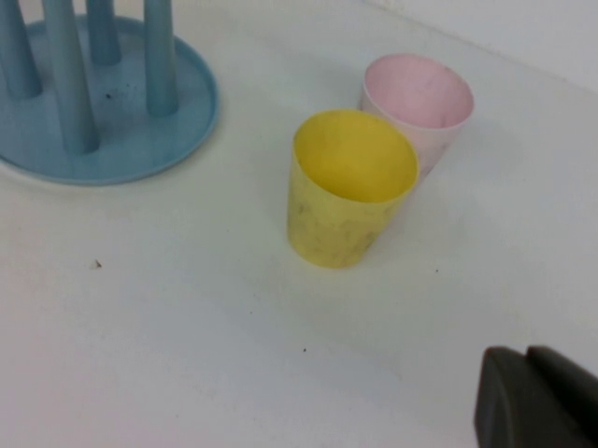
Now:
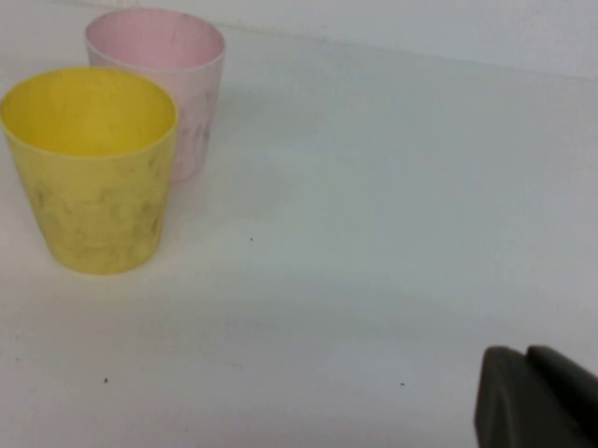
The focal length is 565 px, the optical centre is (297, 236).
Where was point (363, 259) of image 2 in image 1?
[528, 321]
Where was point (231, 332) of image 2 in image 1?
[400, 347]
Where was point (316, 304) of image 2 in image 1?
[475, 347]
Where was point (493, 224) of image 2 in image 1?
out of view
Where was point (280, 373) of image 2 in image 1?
[429, 394]
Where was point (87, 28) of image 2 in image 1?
[367, 68]
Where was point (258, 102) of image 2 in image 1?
[481, 137]
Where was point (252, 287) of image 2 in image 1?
[427, 315]
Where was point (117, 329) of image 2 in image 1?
[320, 314]
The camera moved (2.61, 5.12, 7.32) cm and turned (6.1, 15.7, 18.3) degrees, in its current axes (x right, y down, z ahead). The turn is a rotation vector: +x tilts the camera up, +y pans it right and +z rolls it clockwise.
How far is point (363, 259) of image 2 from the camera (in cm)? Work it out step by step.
In image 1: (528, 321)
Lens distortion: small
Corrected for the turn = (528, 321) rotated by (-6.1, -15.7, -18.3) degrees = (389, 325)
Disparity in y = 325 − 259 = 66 px
Pixels from centre = 325 − 236 = 89 px
Depth = (focal length × move down − pixels from centre × move ahead) ÷ disparity = (565 × 5.12 − 89 × 7.32) ÷ 66 = (2892.8 − 651.48) ÷ 66 = 2241.32 ÷ 66 = 34.0 cm
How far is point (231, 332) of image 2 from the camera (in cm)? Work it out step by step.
In image 1: (400, 347)
Lens distortion: small
Corrected for the turn = (400, 347) rotated by (-6.1, -15.7, -18.3) degrees = (286, 393)
Disparity in y = 393 − 332 = 61 px
Pixels from centre = 393 − 236 = 157 px
Depth = (focal length × move down − pixels from centre × move ahead) ÷ disparity = (565 × 5.12 − 157 × 7.32) ÷ 61 = (2892.8 − 1149.24) ÷ 61 = 1743.56 ÷ 61 = 28.6 cm
